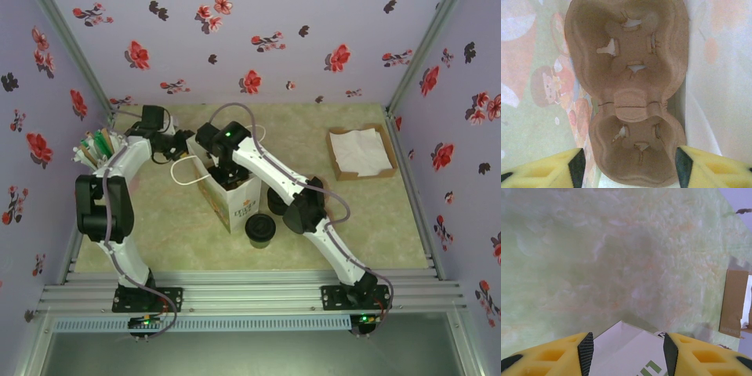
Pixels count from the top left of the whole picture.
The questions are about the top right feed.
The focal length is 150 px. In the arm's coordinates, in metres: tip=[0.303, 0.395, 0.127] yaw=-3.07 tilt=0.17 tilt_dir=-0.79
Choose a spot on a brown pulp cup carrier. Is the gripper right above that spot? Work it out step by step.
Brown pulp cup carrier: at (626, 70)
Going straight down, the gripper lands at: (636, 113)
Gap right in the picture ≈ -0.013 m
Gap up in the picture ≈ 0.037 m
Picture right, in the arm's axes = (cos(yaw), sin(yaw)) = (cos(-3.07), sin(-3.07)) = (-0.997, -0.072)
Picture up, in the arm's axes = (-sin(yaw), cos(yaw)) = (0.072, -0.997)
Move = gap right × picture right + gap up × picture up = -0.013 × (-0.997, -0.072) + 0.037 × (0.072, -0.997) = (0.016, -0.036) m
Goal = tip + move = (0.303, 0.395) + (0.016, -0.036) = (0.319, 0.359) m
Distance to move = √(0.016² + (-0.036)²) = 0.039 m
Lined up (within 0.02 m)? 0.039 ≥ 0.02, so no
